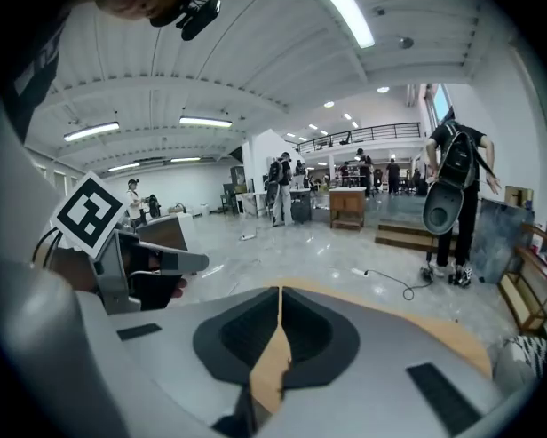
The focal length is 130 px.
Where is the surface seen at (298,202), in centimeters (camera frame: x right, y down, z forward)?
(58.4, -39.2, 304.1)

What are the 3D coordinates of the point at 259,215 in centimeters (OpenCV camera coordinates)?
(-43.2, -11.1, 418.1)

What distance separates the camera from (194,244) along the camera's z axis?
239.9 cm

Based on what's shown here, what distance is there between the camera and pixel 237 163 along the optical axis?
587.8 cm

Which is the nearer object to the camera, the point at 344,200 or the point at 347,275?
the point at 347,275

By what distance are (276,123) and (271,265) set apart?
3294 millimetres

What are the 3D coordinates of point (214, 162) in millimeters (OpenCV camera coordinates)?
(-2496, -2387, 5187)

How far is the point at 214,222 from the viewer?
402.3 centimetres

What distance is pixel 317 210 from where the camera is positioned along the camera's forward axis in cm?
291.3

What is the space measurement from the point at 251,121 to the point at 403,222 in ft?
13.29

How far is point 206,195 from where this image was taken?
5358 millimetres

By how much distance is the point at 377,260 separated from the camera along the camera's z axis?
4.073 feet

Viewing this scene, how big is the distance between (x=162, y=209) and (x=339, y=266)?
6001mm

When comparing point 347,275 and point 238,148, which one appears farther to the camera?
point 238,148

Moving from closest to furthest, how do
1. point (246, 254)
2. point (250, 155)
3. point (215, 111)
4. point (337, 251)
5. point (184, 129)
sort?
point (337, 251) < point (246, 254) < point (215, 111) < point (184, 129) < point (250, 155)

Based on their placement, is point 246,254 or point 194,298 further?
point 246,254

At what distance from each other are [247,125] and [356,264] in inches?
161.20

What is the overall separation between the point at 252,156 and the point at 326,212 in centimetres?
269.4

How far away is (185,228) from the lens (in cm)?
258.3

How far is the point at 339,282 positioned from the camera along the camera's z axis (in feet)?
3.52

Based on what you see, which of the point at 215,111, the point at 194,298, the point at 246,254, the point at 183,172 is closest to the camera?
the point at 194,298

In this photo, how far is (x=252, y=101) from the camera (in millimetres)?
2068

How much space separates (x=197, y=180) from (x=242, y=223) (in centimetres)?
324.6
